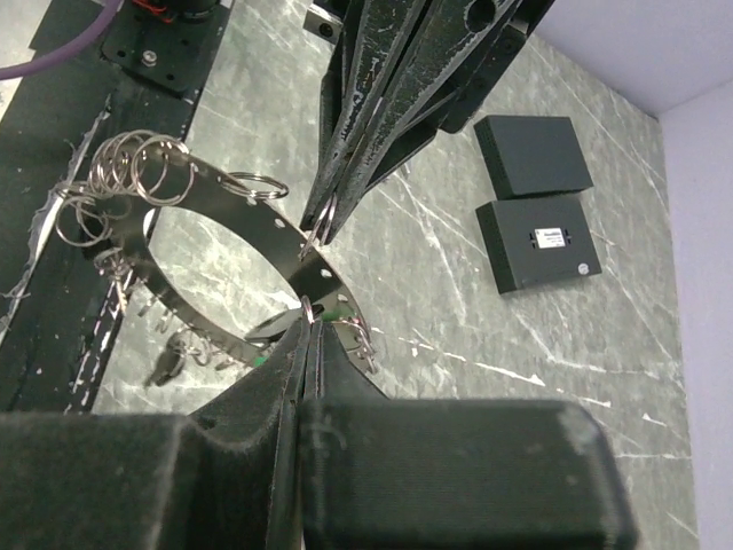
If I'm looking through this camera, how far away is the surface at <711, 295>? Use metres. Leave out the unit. 0.719
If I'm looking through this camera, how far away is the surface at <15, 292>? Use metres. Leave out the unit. 0.308
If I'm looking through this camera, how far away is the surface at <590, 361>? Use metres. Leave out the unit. 0.608
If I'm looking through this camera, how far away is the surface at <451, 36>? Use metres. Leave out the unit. 0.145
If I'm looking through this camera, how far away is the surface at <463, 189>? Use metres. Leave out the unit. 0.566
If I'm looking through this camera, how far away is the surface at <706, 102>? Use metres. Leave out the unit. 0.825
